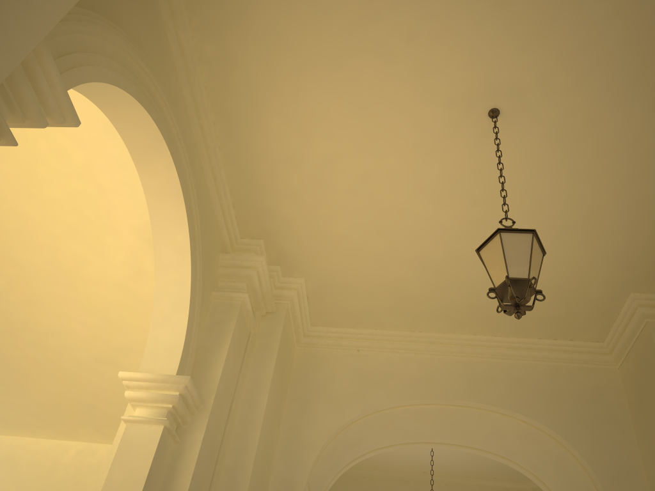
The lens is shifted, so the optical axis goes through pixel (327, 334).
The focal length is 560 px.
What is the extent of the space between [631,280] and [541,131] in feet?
8.11

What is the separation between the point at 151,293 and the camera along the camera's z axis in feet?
26.7

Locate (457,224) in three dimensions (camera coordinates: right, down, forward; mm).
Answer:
(1480, -1260, 6370)

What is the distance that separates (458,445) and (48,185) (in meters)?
6.60

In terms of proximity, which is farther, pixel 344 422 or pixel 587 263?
pixel 344 422

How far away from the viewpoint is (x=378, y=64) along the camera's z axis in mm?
5061

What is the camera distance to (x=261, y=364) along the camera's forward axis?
6.79m

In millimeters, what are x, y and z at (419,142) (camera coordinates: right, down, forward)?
(927, -1932, 5617)

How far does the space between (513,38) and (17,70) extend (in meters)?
3.89

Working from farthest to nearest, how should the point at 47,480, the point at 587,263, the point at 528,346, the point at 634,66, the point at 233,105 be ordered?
the point at 47,480
the point at 528,346
the point at 587,263
the point at 233,105
the point at 634,66

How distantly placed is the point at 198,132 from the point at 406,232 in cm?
255

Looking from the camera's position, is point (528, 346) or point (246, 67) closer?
point (246, 67)

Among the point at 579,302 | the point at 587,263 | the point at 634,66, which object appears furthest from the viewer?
the point at 579,302

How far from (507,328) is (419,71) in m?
3.85

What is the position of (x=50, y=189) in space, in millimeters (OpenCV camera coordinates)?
(-3365, -1768, 6813)

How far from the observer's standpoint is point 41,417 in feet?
38.6

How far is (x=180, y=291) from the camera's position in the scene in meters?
5.52

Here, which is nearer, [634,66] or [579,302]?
[634,66]

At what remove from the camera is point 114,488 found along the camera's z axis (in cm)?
468

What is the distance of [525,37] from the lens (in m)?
4.74

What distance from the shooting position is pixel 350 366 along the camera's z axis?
791cm

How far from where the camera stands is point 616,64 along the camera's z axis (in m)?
4.81

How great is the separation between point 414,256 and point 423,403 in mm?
2040
